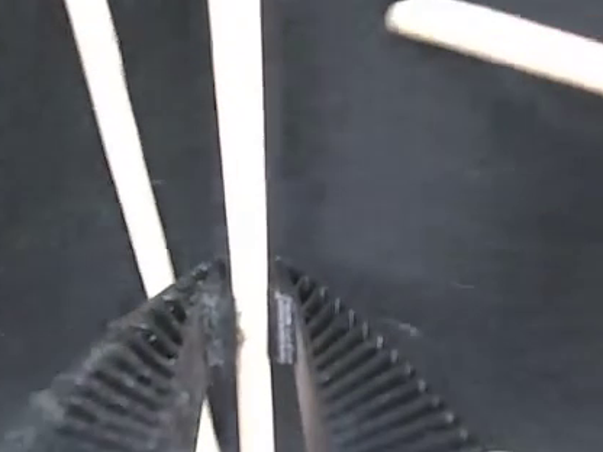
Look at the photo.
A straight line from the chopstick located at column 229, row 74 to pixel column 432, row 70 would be 4.0 cm long.
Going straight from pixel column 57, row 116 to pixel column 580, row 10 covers 10.1 cm.
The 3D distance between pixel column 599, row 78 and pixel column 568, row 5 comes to 1.7 cm.
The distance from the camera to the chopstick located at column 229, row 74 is 11.4 cm.
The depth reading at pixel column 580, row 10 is 12.1 cm.
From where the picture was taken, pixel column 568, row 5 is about 12.0 cm away.
